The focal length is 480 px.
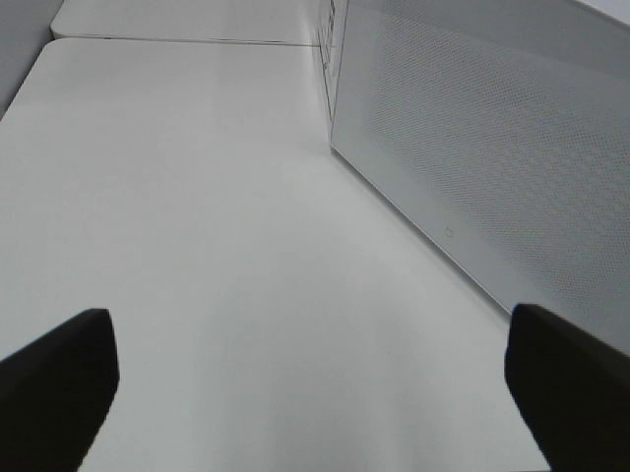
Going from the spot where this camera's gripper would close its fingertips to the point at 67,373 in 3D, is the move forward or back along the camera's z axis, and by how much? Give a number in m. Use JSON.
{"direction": "back", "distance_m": 0.023}

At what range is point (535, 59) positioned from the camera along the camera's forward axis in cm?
29.4

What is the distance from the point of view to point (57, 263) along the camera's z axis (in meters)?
0.406

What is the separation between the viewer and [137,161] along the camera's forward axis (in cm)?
49.4

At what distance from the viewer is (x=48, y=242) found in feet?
1.378

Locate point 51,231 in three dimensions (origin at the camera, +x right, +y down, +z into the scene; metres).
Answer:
(-0.228, 0.015, 0.428)

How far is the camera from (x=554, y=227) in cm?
32.6

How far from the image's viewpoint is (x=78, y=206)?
449mm

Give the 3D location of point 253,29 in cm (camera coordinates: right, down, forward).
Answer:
(-8.3, -25.8, 68.0)

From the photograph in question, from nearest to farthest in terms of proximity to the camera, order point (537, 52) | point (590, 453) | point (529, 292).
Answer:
point (590, 453) < point (537, 52) < point (529, 292)

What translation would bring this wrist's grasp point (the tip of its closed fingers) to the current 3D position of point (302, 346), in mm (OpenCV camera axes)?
(-8, 68, 245)

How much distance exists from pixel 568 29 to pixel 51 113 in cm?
50.4

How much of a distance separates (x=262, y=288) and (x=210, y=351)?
0.066 meters

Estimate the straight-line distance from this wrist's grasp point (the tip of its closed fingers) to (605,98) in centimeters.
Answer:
23.7

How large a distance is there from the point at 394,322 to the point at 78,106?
419 millimetres

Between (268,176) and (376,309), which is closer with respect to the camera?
(376,309)

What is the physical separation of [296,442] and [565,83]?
0.276 m

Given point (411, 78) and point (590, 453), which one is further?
point (411, 78)

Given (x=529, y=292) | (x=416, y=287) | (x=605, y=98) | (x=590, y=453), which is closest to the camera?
(x=590, y=453)

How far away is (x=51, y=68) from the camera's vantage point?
59.5 centimetres

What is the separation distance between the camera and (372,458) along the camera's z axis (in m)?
0.316

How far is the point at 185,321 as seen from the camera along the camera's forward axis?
0.375 meters

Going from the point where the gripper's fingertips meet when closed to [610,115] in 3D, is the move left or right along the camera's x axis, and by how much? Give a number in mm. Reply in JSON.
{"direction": "right", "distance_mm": 163}

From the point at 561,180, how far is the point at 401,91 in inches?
5.77

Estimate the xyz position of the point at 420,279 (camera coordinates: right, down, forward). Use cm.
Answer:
(9.1, 5.5, 41.3)

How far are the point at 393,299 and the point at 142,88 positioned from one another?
1.278ft
